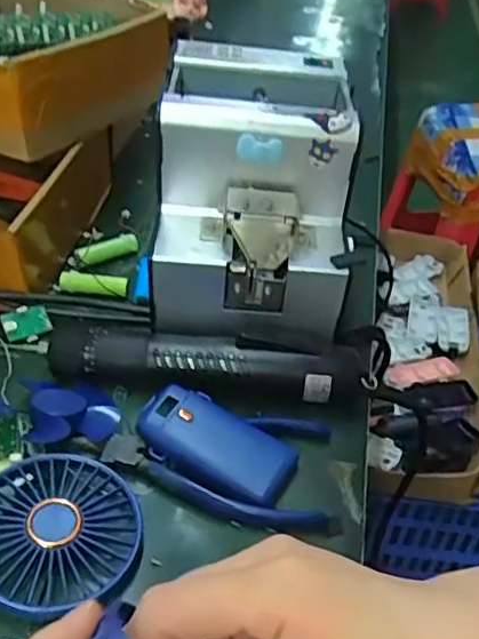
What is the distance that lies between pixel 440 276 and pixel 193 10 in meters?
0.562

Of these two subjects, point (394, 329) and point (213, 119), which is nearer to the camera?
point (213, 119)

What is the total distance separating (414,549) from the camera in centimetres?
81.8

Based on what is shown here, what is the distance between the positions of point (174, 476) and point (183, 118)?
21.2 centimetres

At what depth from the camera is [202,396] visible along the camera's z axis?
0.393 m

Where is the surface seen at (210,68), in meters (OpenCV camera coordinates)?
(-0.019, -0.170, 0.459)

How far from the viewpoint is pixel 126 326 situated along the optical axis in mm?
462

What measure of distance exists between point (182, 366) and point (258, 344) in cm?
5.1

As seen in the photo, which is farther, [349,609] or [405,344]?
[405,344]

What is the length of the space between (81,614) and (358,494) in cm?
20.7

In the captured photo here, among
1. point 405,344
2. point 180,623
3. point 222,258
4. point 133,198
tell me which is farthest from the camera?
point 405,344

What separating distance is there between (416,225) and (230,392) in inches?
50.61

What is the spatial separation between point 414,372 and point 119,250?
51.9 cm

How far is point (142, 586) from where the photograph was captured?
0.319 meters

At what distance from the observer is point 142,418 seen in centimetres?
37.7

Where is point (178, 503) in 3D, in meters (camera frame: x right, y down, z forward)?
(-0.035, 0.106, 0.359)

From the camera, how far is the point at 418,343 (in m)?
0.933

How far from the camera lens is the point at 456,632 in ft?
0.669

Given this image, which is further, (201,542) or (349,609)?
(201,542)

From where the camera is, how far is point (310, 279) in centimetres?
40.2

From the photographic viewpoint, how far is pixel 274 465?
1.187 ft

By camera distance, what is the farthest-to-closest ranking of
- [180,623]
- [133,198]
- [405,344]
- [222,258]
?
[405,344] > [133,198] > [222,258] > [180,623]

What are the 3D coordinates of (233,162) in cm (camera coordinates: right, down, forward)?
(-0.3, -9.7, 41.4)
